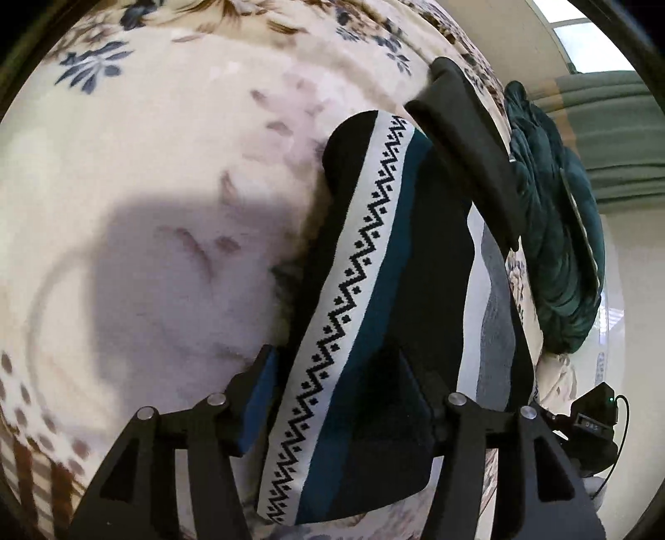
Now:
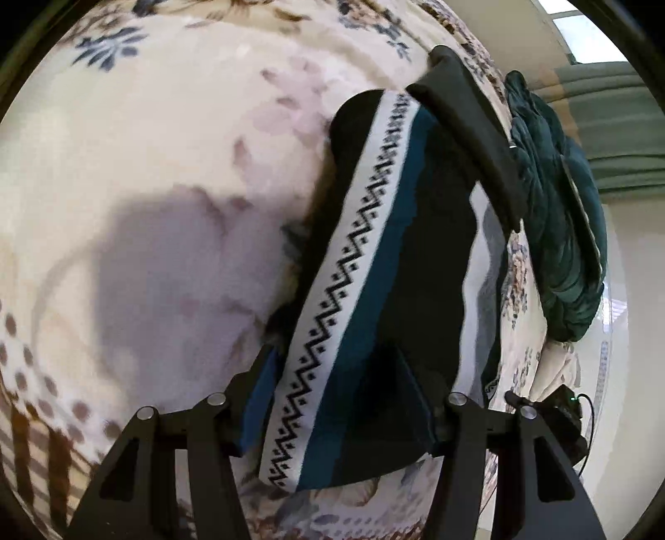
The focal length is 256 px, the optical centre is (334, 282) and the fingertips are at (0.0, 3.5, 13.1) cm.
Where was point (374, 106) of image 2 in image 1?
[369, 129]
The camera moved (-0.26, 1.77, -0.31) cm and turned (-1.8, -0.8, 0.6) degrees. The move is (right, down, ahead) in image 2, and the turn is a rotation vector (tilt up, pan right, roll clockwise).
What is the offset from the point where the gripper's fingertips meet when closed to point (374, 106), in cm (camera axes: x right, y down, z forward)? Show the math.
In image 1: (369, 129)
Lens distortion: too large to triangulate
Estimated depth ≈ 13.7 cm
Right of the camera ≈ 2.6 cm
Down from the camera ≈ -11.5 cm
Offset = (right, down, depth) − fingertips = (2.6, -11.5, 13.7) − (0.0, 3.5, 13.1) = (2.6, -15.0, 0.6) cm
Between the fingers? no
